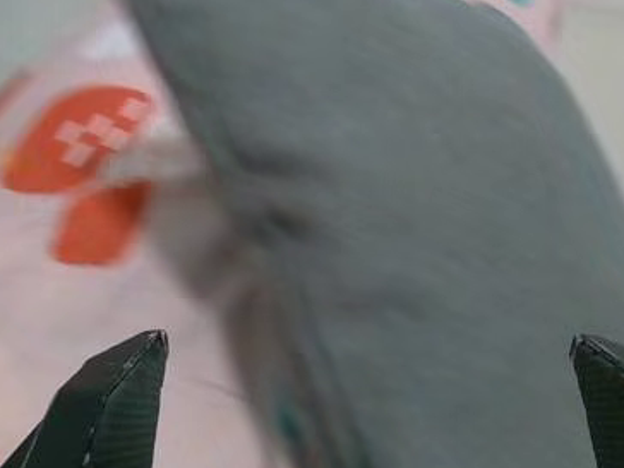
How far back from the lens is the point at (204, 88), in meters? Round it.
0.22 meters.
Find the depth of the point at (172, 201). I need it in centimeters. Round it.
34 centimeters.
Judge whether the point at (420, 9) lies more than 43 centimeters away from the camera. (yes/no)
No.
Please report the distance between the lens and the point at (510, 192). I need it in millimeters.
245 millimeters.
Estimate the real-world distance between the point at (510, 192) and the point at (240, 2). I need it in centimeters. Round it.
11 centimeters.
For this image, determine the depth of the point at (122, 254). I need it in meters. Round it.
0.32 meters.
